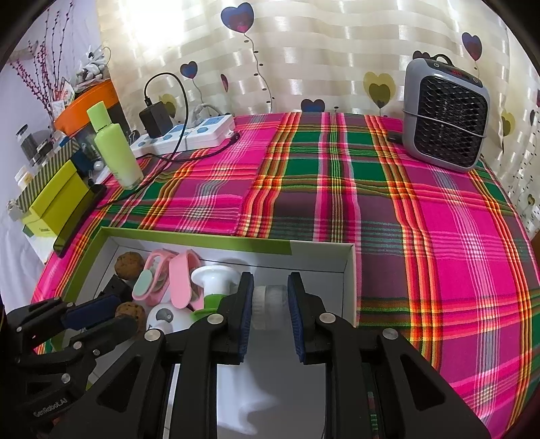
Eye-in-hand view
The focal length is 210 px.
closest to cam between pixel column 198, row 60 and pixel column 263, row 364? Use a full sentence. Of pixel column 198, row 60 and pixel column 263, row 364, the lower depth value goes to pixel column 263, row 364.
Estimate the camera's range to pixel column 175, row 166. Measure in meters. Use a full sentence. Seen from the camera, pixel column 175, row 166 lies at a depth of 0.285m.
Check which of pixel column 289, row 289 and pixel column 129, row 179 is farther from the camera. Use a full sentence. Measured from the camera, the farther of pixel column 289, row 289 and pixel column 129, row 179 is pixel column 129, row 179.
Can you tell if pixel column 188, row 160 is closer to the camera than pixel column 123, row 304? No
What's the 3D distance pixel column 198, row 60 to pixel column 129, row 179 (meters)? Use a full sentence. distance from pixel column 198, row 60 to pixel column 129, row 179 is roughly 0.302m
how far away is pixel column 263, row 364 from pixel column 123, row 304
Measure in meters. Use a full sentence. A straight line from pixel column 123, row 304 to pixel column 263, row 364 would be 0.111m long.
